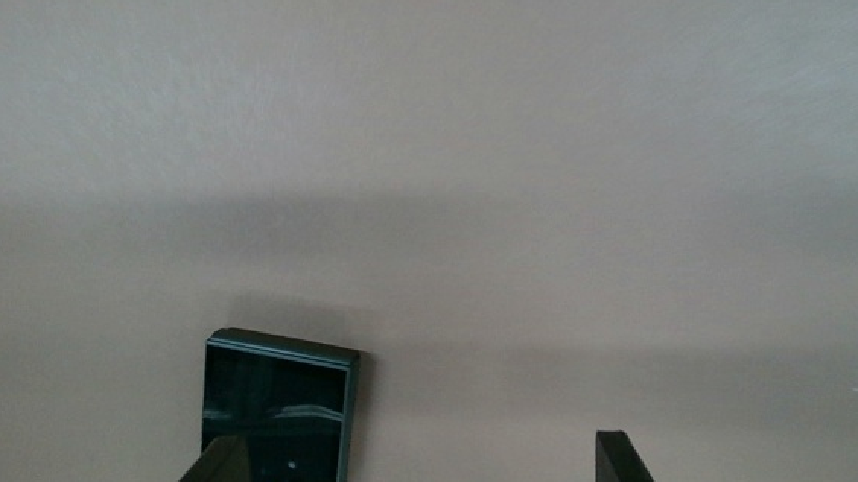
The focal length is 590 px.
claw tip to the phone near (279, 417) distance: 13.1 centimeters
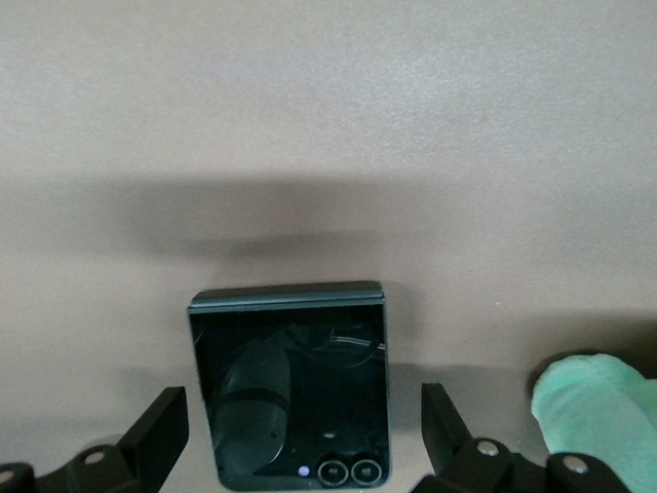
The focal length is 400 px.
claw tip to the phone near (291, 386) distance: 2.3 centimeters
